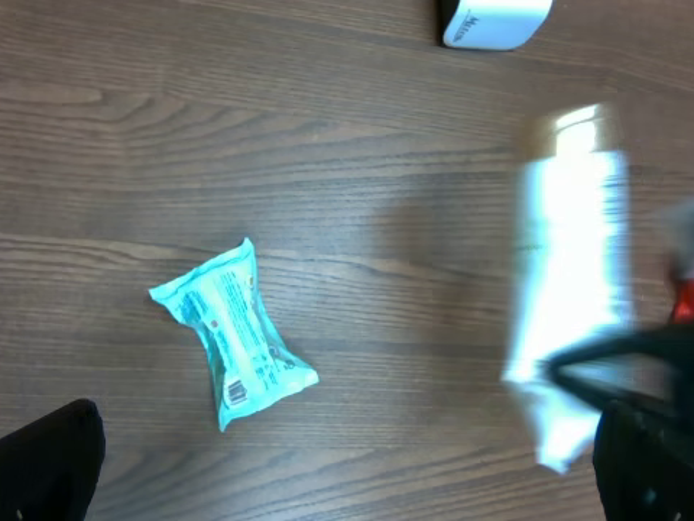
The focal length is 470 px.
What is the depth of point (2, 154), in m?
0.358
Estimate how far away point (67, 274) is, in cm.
36.0
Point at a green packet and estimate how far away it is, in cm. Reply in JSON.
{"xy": [213, 301], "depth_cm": 35.1}
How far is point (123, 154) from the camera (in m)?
0.378
